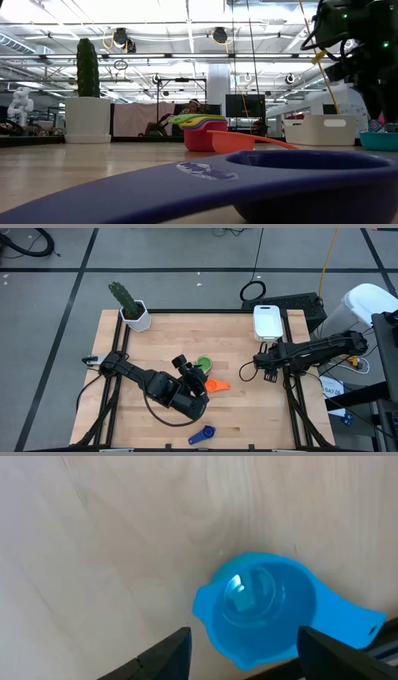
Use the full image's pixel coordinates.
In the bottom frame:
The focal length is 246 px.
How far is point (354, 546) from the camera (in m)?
0.167
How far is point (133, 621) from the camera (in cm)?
15.6
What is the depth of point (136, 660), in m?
0.072
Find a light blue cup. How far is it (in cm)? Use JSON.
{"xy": [260, 609], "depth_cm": 16.5}
